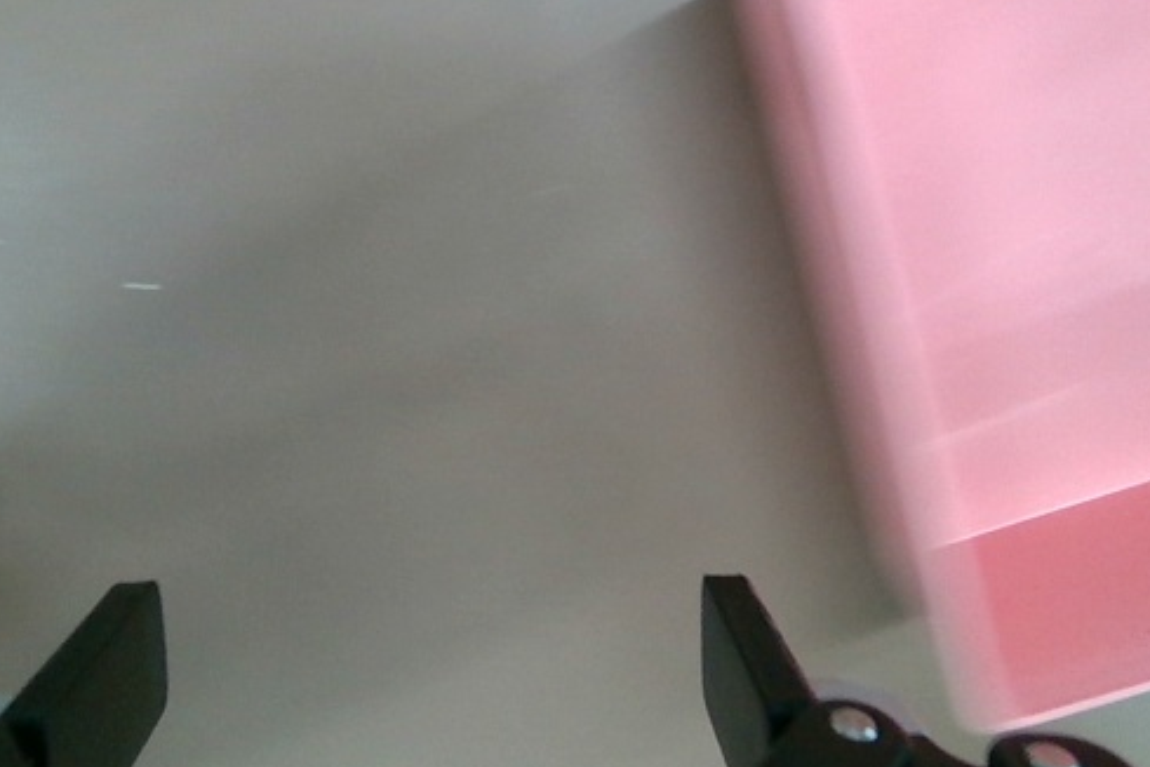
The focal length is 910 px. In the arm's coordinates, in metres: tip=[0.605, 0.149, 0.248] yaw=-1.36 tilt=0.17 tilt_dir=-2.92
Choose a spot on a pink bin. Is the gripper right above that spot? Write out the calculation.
Pink bin: at (998, 69)
Going straight down, the gripper lands at: (462, 236)
Error right in the picture ≈ 0.229 m
Error up in the picture ≈ 0.070 m
Picture right, in the arm's axes = (cos(yaw), sin(yaw)) = (cos(-1.36), sin(-1.36)) = (0.209, -0.978)
Picture up, in the arm's axes = (-sin(yaw), cos(yaw)) = (0.978, 0.209)
Move = error right × picture right + error up × picture up = 0.229 × (0.209, -0.978) + 0.070 × (0.978, 0.209) = (0.116, -0.209) m
Goal = tip + move = (0.605, 0.149) + (0.116, -0.209) = (0.721, -0.060) m
Length of the move = √(0.116² + (-0.209)²) = 0.239 m
Lined up (within 0.02 m)? 0.239 ≥ 0.02, so no
